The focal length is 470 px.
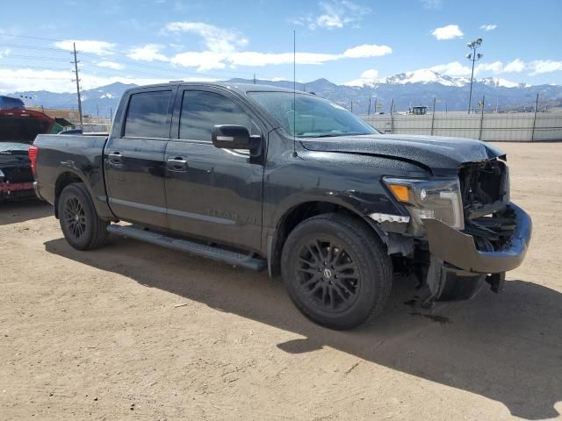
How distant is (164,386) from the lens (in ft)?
9.46

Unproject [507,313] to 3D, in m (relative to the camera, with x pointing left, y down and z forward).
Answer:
(-1.90, 0.86, 3.91)

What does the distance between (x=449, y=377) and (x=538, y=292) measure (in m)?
1.91

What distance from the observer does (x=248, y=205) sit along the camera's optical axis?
154 inches

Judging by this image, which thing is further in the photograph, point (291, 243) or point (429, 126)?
point (429, 126)

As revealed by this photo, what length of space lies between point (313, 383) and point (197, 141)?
7.93 ft

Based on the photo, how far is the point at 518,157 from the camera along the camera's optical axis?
63.1 ft

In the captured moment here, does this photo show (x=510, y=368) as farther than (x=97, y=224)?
No

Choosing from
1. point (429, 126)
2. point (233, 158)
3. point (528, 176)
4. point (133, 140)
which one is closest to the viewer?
point (233, 158)

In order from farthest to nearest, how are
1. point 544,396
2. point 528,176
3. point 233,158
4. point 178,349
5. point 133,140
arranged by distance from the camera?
point 528,176 → point 133,140 → point 233,158 → point 178,349 → point 544,396

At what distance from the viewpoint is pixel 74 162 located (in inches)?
214

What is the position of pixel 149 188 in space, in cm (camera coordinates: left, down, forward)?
(131, -22, 465)

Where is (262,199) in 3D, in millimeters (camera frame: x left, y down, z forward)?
(154, -89, 3809)

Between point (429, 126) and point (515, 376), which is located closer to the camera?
point (515, 376)

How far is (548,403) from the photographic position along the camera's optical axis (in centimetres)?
269

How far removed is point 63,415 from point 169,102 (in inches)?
119

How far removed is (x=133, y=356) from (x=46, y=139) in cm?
384

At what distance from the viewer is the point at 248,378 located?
117 inches

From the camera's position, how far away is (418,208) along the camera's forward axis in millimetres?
3088

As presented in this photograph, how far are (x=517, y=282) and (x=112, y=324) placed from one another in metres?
3.76

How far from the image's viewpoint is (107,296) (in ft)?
14.2

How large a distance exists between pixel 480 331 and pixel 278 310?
1611 millimetres

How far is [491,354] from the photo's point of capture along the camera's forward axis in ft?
10.6
